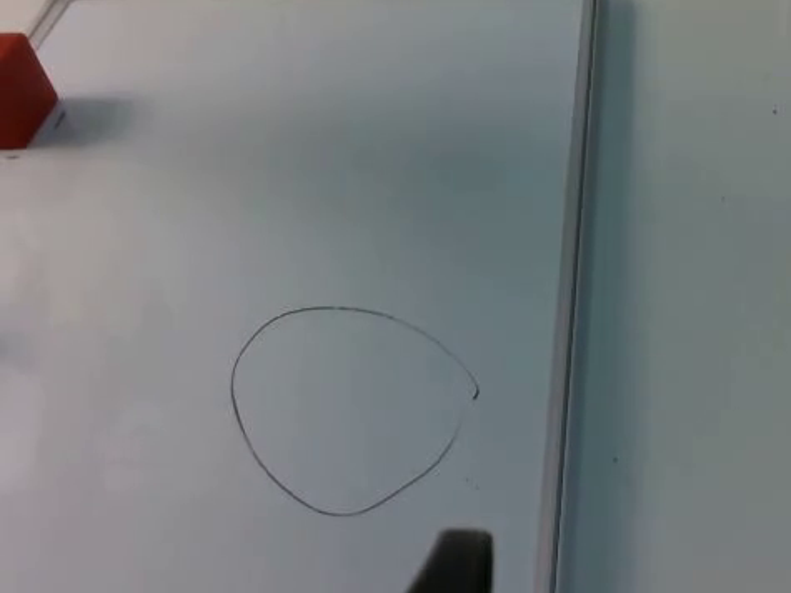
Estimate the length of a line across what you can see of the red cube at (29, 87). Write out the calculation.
Actual size ≈ 5.8 cm
Edges: (29, 42), (29, 142)
Size in the image = 142 − 42 = 100 px
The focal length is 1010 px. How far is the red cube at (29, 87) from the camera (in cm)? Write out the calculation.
Depth = focal length × actual size / size in the image = 1010 × 5.8 / 100 = 58.6 cm
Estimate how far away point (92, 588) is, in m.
0.42
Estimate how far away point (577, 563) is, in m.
0.41
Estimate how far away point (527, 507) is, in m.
0.43
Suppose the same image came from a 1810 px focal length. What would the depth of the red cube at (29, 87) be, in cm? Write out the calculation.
Depth = focal length × actual size / size in the image = 1810 × 5.8 / 100 = 105.0 cm
